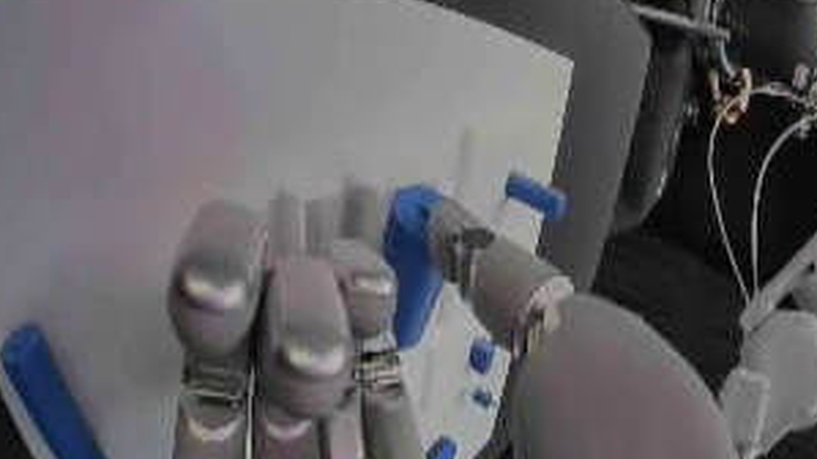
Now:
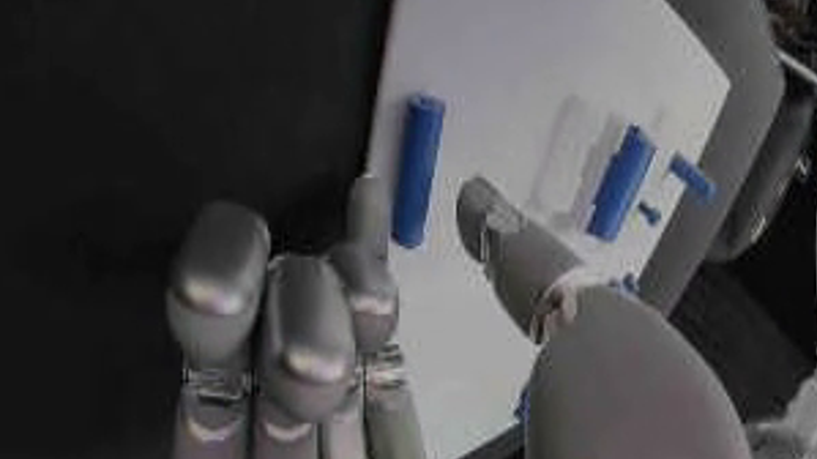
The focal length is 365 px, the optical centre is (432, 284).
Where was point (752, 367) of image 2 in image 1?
[687, 313]
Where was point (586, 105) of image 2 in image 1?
[319, 194]
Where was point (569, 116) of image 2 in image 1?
[294, 222]
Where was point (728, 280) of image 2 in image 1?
[645, 238]
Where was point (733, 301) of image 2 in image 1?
[654, 258]
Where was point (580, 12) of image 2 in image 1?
[250, 85]
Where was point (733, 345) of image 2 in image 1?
[664, 300]
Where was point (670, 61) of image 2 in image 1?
[461, 72]
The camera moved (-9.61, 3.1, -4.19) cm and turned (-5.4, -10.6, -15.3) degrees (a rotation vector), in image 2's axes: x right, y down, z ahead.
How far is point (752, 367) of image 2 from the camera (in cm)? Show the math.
Match in image 1: (687, 313)
Lens distortion: too large to triangulate
Estimated depth ≈ 163.5 cm
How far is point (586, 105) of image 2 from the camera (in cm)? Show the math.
Match in image 1: (319, 194)
Lens distortion: too large to triangulate
Estimated depth ≈ 18.8 cm
